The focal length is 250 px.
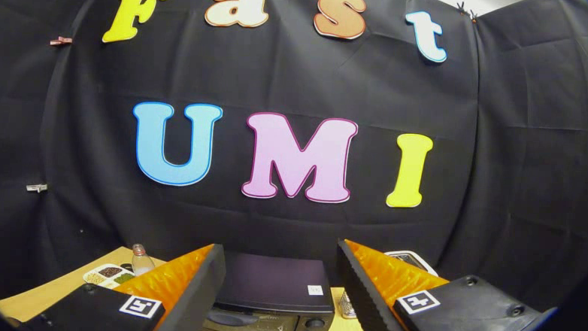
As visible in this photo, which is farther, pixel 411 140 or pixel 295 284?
pixel 411 140

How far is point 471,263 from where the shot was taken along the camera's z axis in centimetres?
79.9

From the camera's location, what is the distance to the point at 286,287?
44.7 cm

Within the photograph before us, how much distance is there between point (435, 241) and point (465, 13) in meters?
1.312

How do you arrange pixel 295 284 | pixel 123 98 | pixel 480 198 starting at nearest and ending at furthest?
pixel 295 284
pixel 123 98
pixel 480 198

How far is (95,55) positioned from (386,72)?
1192 millimetres

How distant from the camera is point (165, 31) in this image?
0.706 metres

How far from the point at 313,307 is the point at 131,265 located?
64.7 centimetres

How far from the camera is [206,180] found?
0.771 metres

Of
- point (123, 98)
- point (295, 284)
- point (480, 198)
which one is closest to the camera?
point (295, 284)

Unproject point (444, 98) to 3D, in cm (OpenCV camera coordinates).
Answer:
(61.8, -29.5, 83.2)

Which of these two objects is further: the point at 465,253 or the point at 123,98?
the point at 465,253

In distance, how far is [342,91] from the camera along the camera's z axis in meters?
0.789

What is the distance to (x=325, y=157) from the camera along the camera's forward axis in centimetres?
79.6

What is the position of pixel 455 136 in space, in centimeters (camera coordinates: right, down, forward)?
(66.0, -11.8, 84.6)

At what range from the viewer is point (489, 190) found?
80.8 cm

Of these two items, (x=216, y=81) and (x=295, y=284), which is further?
(x=216, y=81)

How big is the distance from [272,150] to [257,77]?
0.284m

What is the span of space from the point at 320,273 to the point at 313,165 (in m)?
0.399

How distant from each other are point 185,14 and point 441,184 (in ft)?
4.147

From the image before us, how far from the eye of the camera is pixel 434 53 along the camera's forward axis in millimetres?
820

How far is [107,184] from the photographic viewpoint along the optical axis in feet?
2.372

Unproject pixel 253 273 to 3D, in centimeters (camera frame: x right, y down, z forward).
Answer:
(-8.4, 27.5, 49.2)
